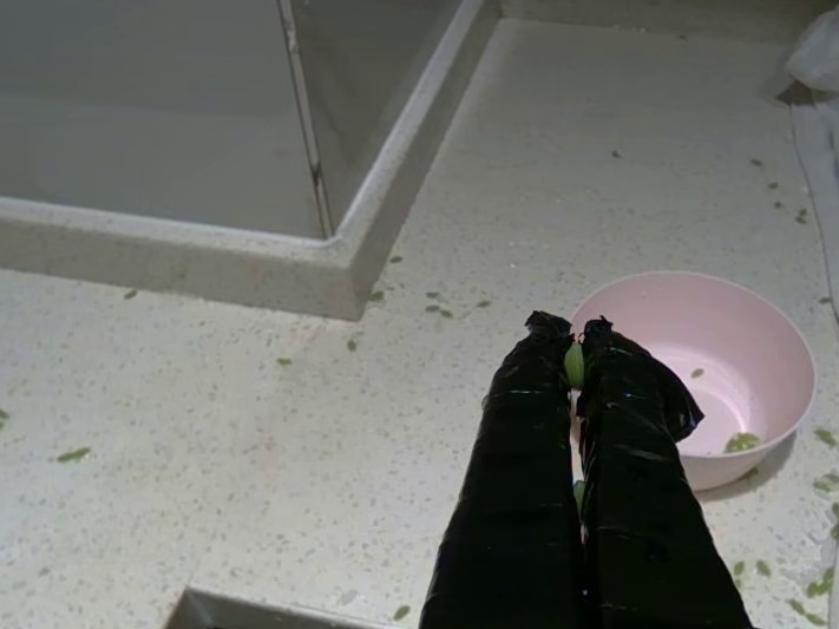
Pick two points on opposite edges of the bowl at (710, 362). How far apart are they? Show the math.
Physical size: about 11.4 cm
Endpoints: (644, 273), (774, 448)
Size in pixels = sqrt((774 - 644)^2 + (448 - 273)^2) = 218 px
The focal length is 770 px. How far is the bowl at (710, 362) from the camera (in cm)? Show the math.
Depth = focal length * physical size / size in pixels = 770 * 11.4 / 218 = 40.3 cm
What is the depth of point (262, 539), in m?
0.36
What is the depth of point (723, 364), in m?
0.42
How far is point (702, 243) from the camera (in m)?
0.50
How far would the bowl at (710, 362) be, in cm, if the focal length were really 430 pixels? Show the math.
Depth = focal length * physical size / size in pixels = 430 * 11.4 / 218 = 22.5 cm
